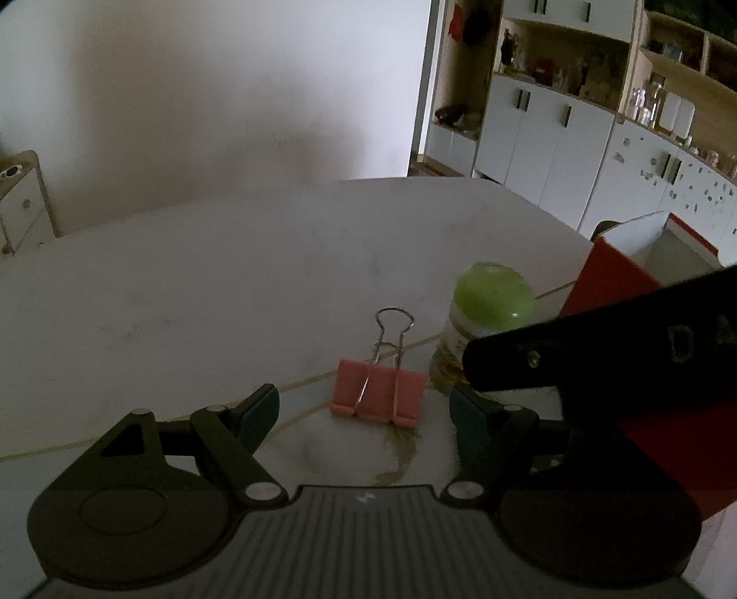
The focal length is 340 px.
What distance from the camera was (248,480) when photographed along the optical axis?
0.213 feet

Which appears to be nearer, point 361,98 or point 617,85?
point 361,98

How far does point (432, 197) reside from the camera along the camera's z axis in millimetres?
447

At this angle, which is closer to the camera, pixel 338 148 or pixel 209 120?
pixel 209 120

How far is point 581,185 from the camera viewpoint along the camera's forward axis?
5.422ft

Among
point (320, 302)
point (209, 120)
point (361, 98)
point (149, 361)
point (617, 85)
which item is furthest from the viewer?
point (617, 85)

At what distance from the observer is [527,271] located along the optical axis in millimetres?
340

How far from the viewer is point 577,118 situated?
1.509 metres

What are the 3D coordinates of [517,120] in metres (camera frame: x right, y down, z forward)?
(1.021, -1.246, 1.904)

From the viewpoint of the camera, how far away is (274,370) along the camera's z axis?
0.217 m

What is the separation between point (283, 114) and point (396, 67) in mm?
421

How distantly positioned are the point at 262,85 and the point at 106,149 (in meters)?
0.496

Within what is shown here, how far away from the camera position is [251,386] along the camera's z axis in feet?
0.674

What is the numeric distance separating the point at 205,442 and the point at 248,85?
1.035m

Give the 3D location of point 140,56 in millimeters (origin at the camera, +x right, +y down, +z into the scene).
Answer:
(-603, -671, 587)

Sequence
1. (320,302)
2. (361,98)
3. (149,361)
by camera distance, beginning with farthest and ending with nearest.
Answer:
(361,98), (320,302), (149,361)

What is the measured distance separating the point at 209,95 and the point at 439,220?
0.815 m

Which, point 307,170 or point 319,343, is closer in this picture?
point 319,343

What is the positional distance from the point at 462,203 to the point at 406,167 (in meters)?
0.901

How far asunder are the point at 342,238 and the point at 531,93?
219.1cm

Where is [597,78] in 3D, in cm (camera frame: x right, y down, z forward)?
(146.0, -143.4, 143.2)

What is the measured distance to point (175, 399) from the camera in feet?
0.621

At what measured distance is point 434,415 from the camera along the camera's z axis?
0.202 meters
